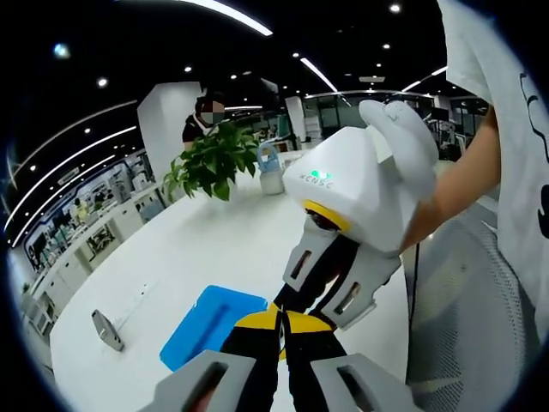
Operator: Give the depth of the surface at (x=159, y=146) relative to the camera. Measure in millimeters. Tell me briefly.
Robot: The surface at (x=159, y=146) lies at roughly 2323 mm from the camera.
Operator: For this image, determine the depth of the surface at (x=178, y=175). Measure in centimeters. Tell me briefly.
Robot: The estimated depth of the surface at (x=178, y=175) from the camera is 55 cm.
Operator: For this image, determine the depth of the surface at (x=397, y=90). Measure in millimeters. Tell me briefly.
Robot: From where the picture was taken, the surface at (x=397, y=90) is about 3678 mm away.
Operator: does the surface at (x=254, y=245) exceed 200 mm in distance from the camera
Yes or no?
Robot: yes
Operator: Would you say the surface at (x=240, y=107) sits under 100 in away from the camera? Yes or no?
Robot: no
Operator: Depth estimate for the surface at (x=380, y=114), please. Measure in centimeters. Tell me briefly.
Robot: Looking through the camera, the surface at (x=380, y=114) is about 7 cm away.
